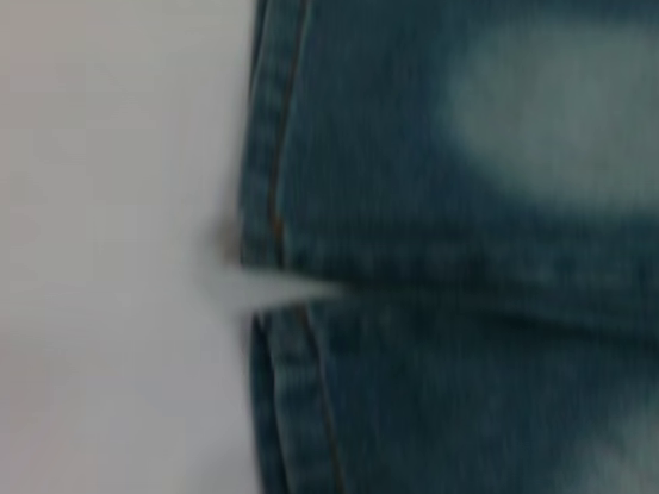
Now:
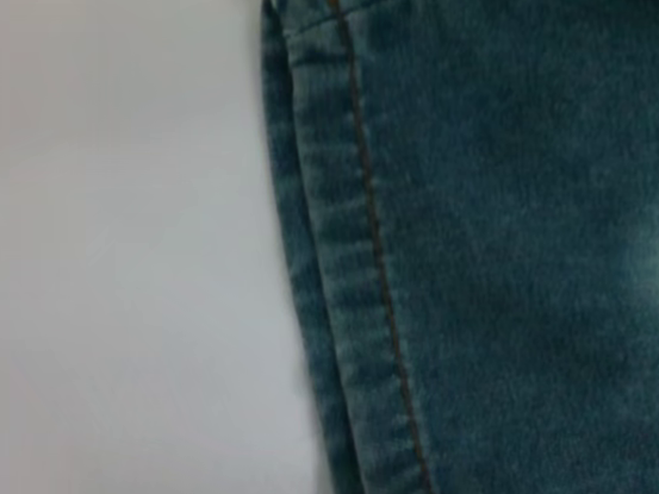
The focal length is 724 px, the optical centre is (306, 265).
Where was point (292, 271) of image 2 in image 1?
out of view
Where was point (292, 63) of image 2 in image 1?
[274, 363]
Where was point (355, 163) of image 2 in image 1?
[323, 437]
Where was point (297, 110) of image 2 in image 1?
[277, 396]
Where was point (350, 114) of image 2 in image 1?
[318, 398]
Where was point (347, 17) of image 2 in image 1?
[314, 335]
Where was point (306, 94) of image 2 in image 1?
[285, 386]
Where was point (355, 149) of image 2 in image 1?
[322, 426]
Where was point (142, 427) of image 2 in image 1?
out of view
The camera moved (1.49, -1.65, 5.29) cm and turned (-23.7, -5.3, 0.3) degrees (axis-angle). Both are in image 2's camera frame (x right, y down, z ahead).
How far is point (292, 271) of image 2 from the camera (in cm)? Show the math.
In image 1: out of view, so can't triangulate
Depth ≈ 18.1 cm
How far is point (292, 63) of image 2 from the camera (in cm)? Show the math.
In image 1: (274, 363)
Lens distortion: small
Without the rotation = (274, 363) rotated by (23.7, 5.3, -0.3) degrees = (342, 57)
Disparity in x = 342 − 292 = 50 px
Pixels from centre = 342 − 306 = 36 px
Depth = (focal length × move right − pixels from centre × move ahead) / disparity = (724 × 1.49 − 36 × 5.29) / 50 = (1078.76 − 190.44) / 50 = 888.32 / 50 = 17.8 cm
